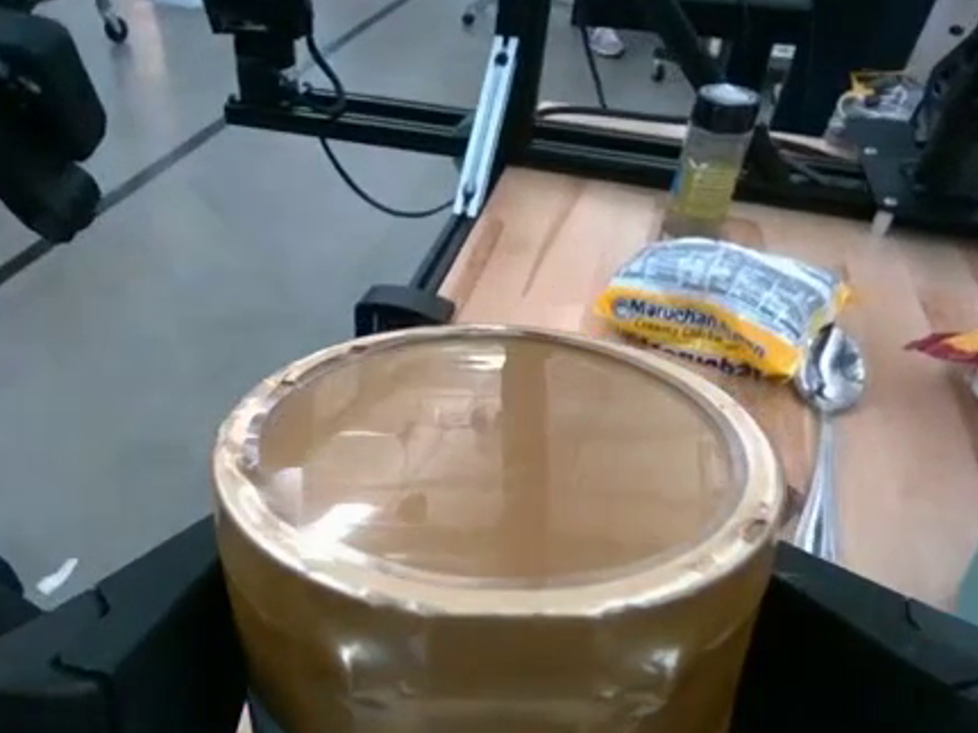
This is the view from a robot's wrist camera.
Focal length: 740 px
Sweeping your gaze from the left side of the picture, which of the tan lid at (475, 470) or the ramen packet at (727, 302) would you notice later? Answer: The ramen packet.
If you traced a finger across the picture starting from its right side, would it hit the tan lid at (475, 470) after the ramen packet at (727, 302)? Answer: Yes.
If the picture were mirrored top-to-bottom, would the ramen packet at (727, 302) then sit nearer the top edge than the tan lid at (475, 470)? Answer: No.
